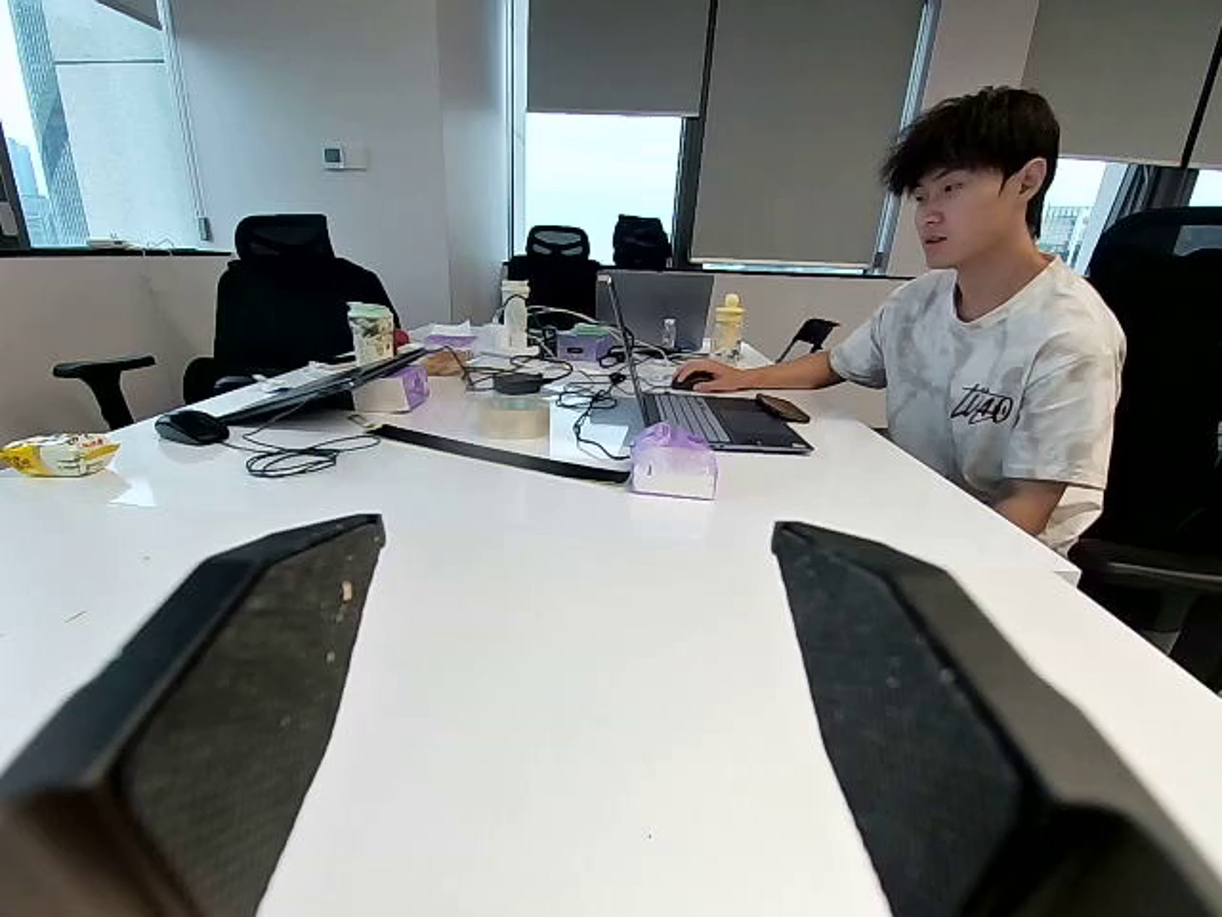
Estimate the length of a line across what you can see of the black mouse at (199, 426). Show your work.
Physical size ≈ 9.2 cm
Opposite edges: (155, 426), (226, 426)
Size in pixels = 226 - 155 = 71 px
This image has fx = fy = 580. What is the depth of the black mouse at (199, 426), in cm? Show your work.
Depth = focal length × physical size / size in pixels = 580 × 9.2 / 71 = 75.2 cm
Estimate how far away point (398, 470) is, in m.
0.699
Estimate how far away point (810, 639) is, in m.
0.091
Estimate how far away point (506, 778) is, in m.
0.299
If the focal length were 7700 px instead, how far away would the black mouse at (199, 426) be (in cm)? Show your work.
Depth = focal length × physical size / size in pixels = 7700 × 9.2 / 71 = 997.7 cm
